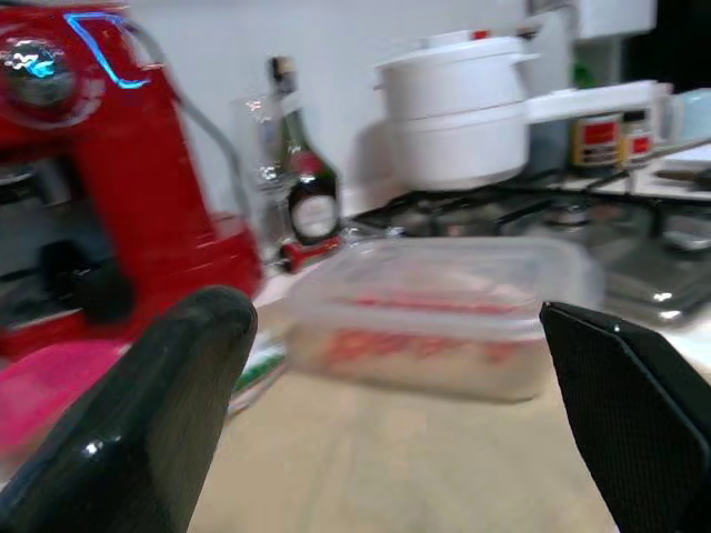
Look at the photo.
Q: what depth is the dark bottle @ <297, 166> at
Measure in centimetres. Digits only.
A: 55.4
Q: what depth is the spot at pixel <297, 402> at
Measure in centimetres. Digits only.
A: 28.2
Q: what depth is the spot at pixel <323, 423> at
Measure in centimetres. Digits only.
A: 25.9
Q: what depth is the spot at pixel <280, 90> at
Measure in centimetres. Digits only.
A: 53.7
Q: what depth is the spot at pixel <508, 59> at
Measure in centimetres. Digits only.
A: 53.1
